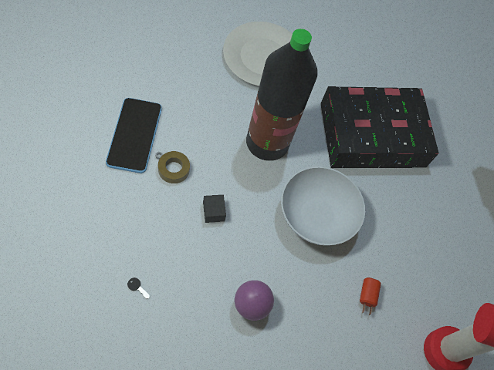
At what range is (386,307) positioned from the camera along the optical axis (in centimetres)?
98.3

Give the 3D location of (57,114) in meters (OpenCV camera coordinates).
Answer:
(-0.368, -0.137, 1.069)

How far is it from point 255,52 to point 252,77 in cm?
7.5

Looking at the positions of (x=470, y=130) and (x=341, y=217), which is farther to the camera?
(x=470, y=130)

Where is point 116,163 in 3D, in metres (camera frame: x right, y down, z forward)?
(-0.243, -0.040, 1.030)

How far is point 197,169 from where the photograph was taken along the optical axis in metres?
1.056

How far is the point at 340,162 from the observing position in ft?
3.528

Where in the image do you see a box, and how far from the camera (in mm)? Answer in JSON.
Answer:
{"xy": [377, 128], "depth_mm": 1079}

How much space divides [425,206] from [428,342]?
0.271m

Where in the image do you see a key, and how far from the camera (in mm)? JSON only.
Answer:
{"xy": [137, 286], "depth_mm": 938}

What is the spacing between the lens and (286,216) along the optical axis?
100.6cm

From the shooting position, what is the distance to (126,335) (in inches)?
35.58

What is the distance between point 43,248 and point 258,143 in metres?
0.428

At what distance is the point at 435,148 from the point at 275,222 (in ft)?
1.143

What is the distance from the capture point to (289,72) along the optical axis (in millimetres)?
861

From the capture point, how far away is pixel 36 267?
0.934 meters

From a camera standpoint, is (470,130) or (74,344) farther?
(470,130)

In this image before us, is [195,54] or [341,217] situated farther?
[195,54]

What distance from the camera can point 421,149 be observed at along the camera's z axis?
1.070 metres
